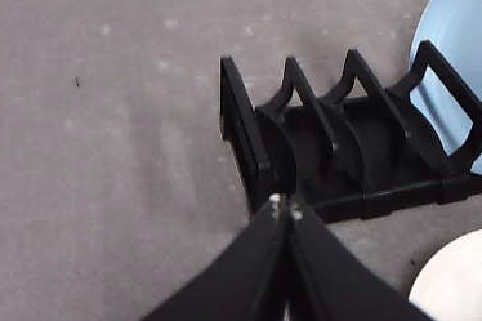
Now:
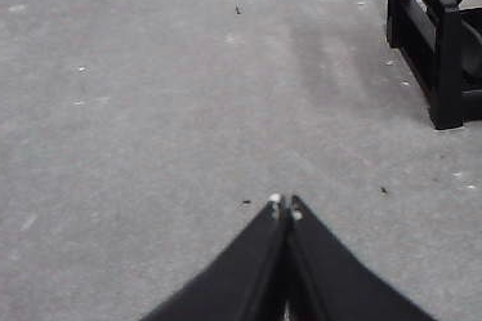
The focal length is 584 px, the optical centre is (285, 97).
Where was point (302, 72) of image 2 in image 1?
[139, 171]
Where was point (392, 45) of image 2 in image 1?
[224, 138]
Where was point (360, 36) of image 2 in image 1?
[196, 124]
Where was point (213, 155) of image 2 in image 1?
[50, 281]
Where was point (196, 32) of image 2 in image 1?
[34, 113]
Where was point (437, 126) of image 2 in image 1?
hidden
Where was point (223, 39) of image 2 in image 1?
[62, 123]
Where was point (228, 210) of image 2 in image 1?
out of view
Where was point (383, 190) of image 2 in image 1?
hidden
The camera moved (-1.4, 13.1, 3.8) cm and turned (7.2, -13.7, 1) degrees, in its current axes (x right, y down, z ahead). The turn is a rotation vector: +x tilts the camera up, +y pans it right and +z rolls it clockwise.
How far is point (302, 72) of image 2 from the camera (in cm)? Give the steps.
Match in image 1: (139, 171)
Lens distortion: small
With the camera's turn undone = (139, 171) rotated by (-7.2, 13.7, -1) degrees = (282, 245)
Parallax in y = 245 - 72 = 173 px
Pixels from centre = 245 - 97 = 148 px
Depth = (focal length · move down - pixels from centre · move ahead) / parallax = (584 · 13.1 - 148 · 3.8) / 173 = (7650.4 - 562.4) / 173 = 7088 / 173 = 41.0 cm
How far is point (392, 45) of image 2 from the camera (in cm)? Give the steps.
Match in image 1: (224, 138)
Lens distortion: small
With the camera's turn undone = (224, 138) rotated by (-7.2, 13.7, -1) degrees = (366, 213)
Parallax in y = 213 - 45 = 168 px
Pixels from centre = 213 - 97 = 116 px
Depth = (focal length · move down - pixels from centre · move ahead) / parallax = (584 · 13.1 - 116 · 3.8) / 168 = (7650.4 - 440.8) / 168 = 7209.6 / 168 = 42.9 cm
